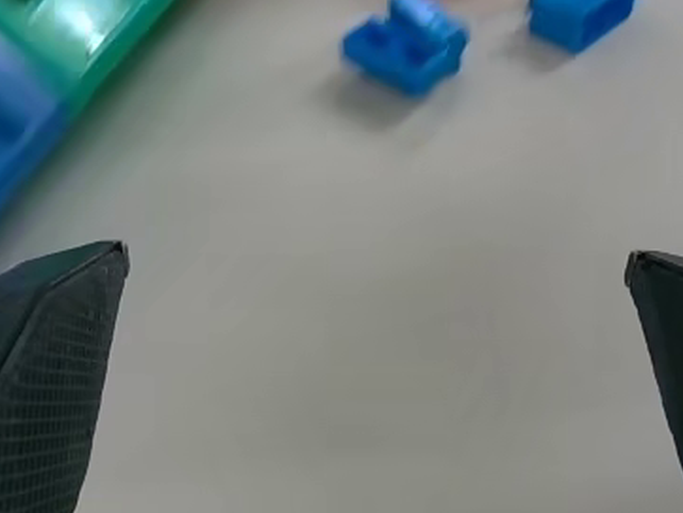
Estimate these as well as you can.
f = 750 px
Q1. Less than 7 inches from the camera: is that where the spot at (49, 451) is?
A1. yes

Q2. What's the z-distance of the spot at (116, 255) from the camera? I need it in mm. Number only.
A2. 98

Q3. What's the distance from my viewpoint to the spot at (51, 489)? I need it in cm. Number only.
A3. 7.4

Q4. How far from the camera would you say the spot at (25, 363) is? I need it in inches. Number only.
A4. 2.6

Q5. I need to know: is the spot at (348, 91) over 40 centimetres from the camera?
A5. no

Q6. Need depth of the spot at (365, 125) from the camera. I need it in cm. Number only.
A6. 24.2

